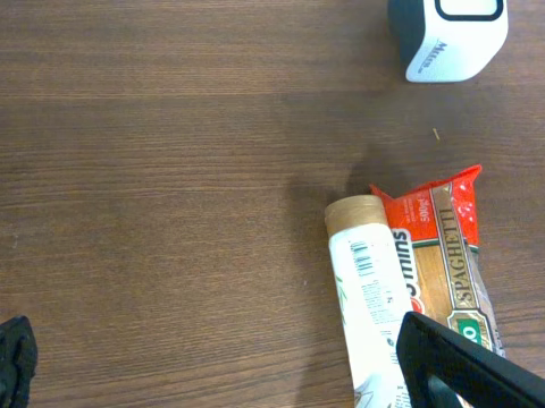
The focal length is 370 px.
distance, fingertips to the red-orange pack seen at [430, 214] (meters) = 0.262
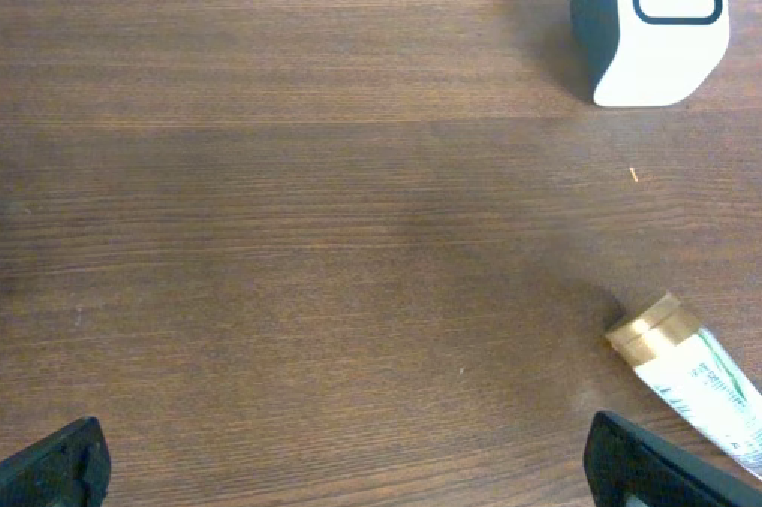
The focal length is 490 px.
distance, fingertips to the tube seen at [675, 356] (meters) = 0.251
